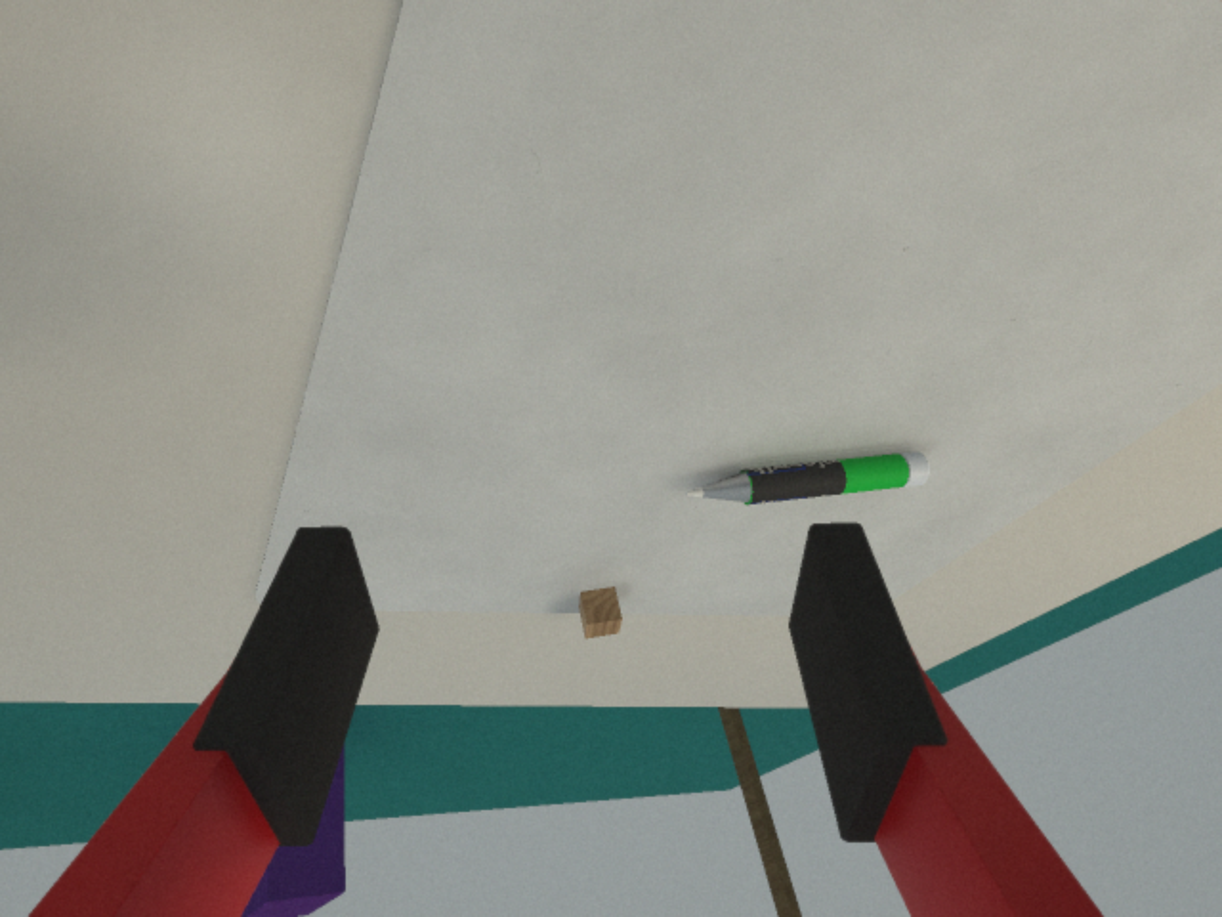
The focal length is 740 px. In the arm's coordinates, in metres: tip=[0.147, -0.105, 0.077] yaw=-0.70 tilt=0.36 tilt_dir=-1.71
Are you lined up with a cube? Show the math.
Cube: pixel (600, 612)
Spot straight below the gripper: (499, 173)
Error right in the image ≈ 0.019 m
Error up in the image ≈ -0.255 m
Image right, in the arm's axes = (cos(yaw), sin(yaw)) = (cos(-0.70), sin(-0.70)) = (0.765, -0.644)
Image up, in the arm's axes = (-sin(yaw), cos(yaw)) = (0.644, 0.765)
Move = error right × image right + error up × image up = 0.019 × (0.765, -0.644) + (-0.255) × (0.644, 0.765) = (-0.150, -0.207) m
Goal = tip + move = (0.147, -0.105) + (-0.150, -0.207) = (-0.003, -0.312) m
Length of the move = √((-0.150)² + (-0.207)²) = 0.256 m
Lined up (within 0.02 m)? 0.256 ≥ 0.02, so no
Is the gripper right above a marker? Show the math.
Marker: pixel (820, 478)
Spot straight below the gripper: (499, 173)
Error right in the image ≈ 0.120 m
Error up in the image ≈ -0.161 m
Image right, in the arm's axes = (cos(yaw), sin(yaw)) = (cos(-0.70), sin(-0.70)) = (0.765, -0.644)
Image up, in the arm's axes = (-sin(yaw), cos(yaw)) = (0.644, 0.765)
Move = error right × image right + error up × image up = 0.120 × (0.765, -0.644) + (-0.161) × (0.644, 0.765) = (-0.012, -0.200) m
Goal = tip + move = (0.147, -0.105) + (-0.012, -0.200) = (0.135, -0.305) m
Length of the move = √((-0.012)² + (-0.200)²) = 0.200 m
Lined up (within 0.02 m)? 0.200 ≥ 0.02, so no
